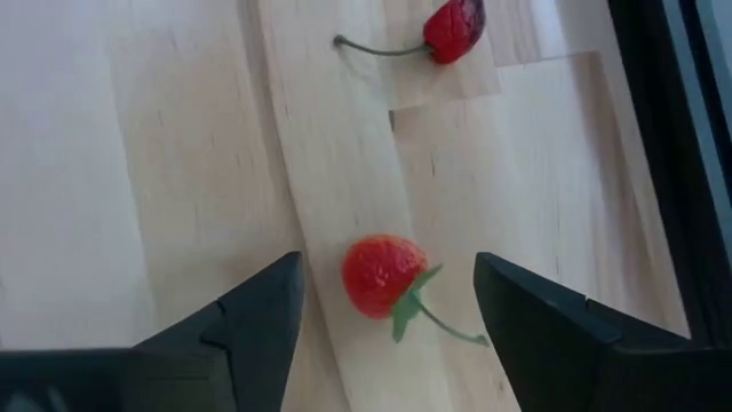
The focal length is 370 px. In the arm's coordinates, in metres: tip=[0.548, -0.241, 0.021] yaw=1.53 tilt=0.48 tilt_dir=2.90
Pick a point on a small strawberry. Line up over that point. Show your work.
Small strawberry: at (384, 272)
Where the gripper would land: (396, 265)
Error right in the picture ≈ -0.004 m
Error up in the picture ≈ -0.002 m
Picture right, in the arm's axes = (cos(yaw), sin(yaw)) = (cos(1.53), sin(1.53)) = (0.041, 0.999)
Picture up, in the arm's axes = (-sin(yaw), cos(yaw)) = (-0.999, 0.041)
Move = error right × picture right + error up × picture up = -0.004 × (0.041, 0.999) + (-0.002) × (-0.999, 0.041) = (0.002, -0.004) m
Target = tip + move = (0.548, -0.241) + (0.002, -0.004) = (0.550, -0.245) m
Distance to move = √(0.002² + (-0.004)²) = 0.004 m
Lined up to begin with (within 0.02 m)? 0.004 < 0.02, so yes
